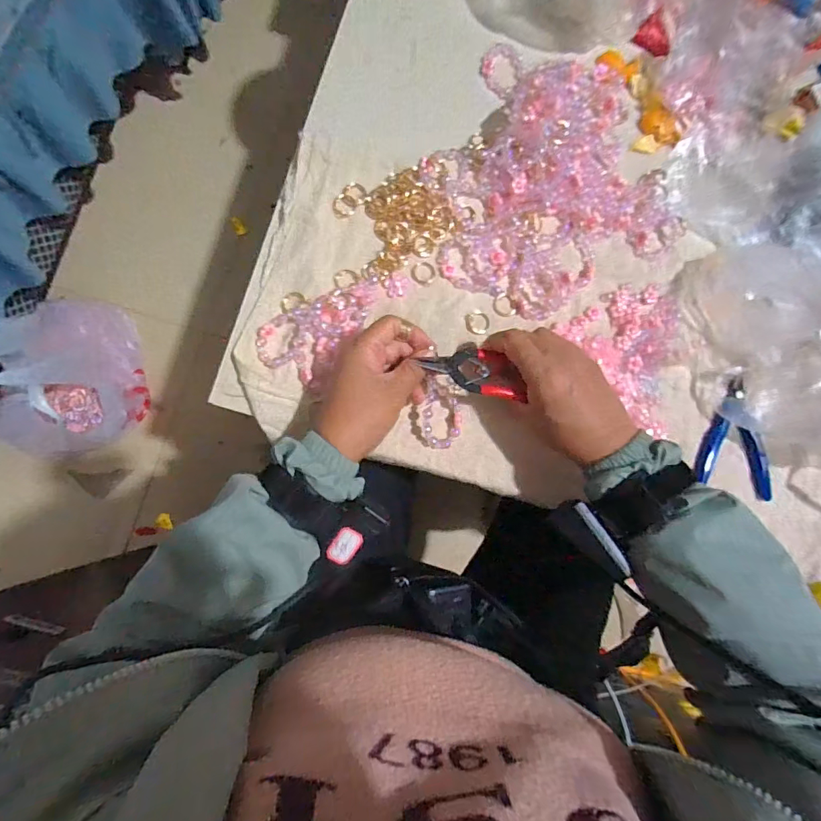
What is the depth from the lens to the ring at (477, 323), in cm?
43.3
